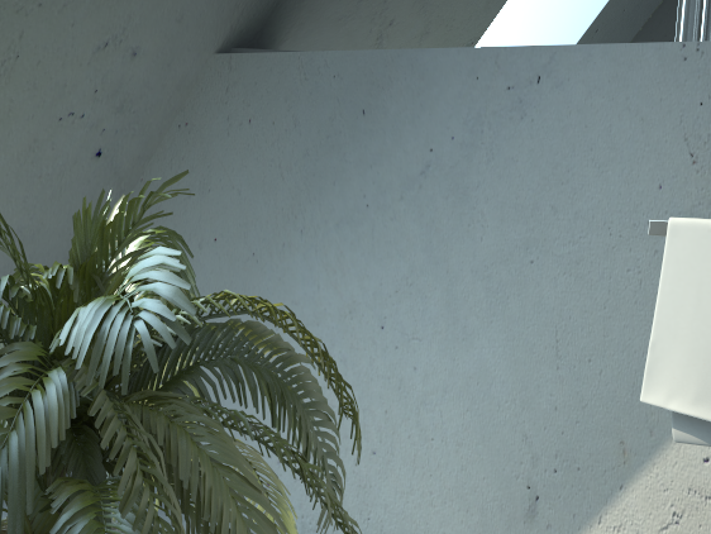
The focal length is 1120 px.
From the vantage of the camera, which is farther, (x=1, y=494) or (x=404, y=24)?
(x=404, y=24)

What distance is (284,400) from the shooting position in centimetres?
194

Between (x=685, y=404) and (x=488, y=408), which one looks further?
(x=488, y=408)

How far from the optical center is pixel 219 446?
1649mm

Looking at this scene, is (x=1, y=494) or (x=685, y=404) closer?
(x=1, y=494)

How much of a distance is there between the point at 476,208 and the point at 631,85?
1.44 ft

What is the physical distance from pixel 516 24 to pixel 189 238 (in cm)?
104

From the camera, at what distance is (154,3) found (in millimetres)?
2702

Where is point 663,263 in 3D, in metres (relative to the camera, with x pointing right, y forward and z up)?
(0.58, 2.10, 0.01)

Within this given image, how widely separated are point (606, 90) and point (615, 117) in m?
0.06

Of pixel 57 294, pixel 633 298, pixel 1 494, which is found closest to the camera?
pixel 1 494

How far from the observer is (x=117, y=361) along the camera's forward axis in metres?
1.47

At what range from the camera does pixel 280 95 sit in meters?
2.86

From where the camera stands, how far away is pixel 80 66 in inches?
106

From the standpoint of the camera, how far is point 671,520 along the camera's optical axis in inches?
90.6

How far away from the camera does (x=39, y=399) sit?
151cm

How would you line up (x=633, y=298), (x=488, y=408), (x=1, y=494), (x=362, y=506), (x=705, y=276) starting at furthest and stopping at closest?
(x=362, y=506) > (x=488, y=408) > (x=633, y=298) > (x=705, y=276) > (x=1, y=494)

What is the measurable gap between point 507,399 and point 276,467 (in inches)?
27.4

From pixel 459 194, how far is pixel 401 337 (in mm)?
369

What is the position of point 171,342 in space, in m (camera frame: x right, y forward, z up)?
(-0.24, 1.45, -0.10)

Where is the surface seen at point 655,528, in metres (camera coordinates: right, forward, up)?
(0.62, 2.32, -0.54)

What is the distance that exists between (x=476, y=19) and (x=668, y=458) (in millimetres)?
1108

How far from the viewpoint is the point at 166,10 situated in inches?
108
